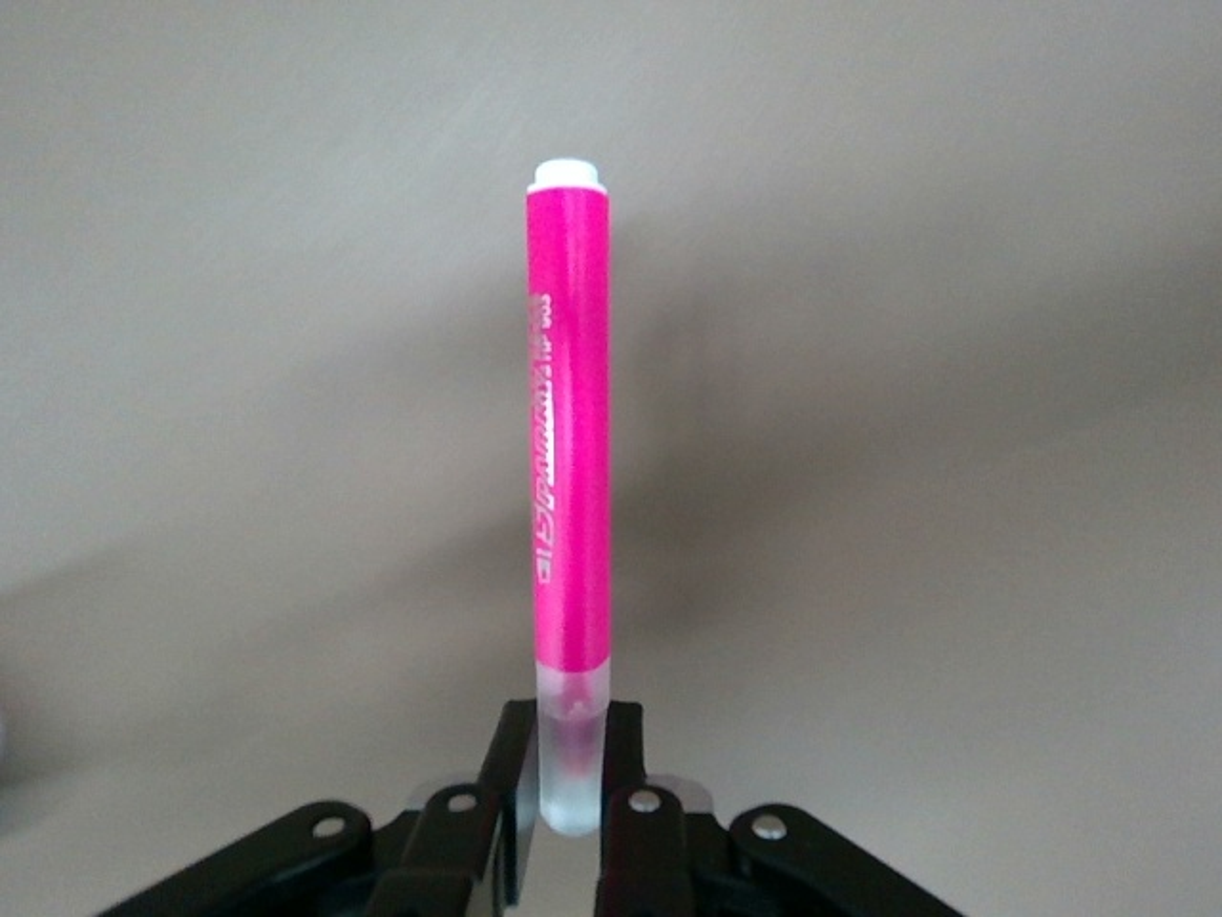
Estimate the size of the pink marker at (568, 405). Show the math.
Actual size ~ 13.3 cm
Edges: (567, 159), (571, 833)
Size in the image = sqrt((571 - 567)**2 + (833 - 159)**2) = 674 px
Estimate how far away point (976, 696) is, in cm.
29.0
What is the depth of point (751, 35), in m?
0.21
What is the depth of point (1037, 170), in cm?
23.0
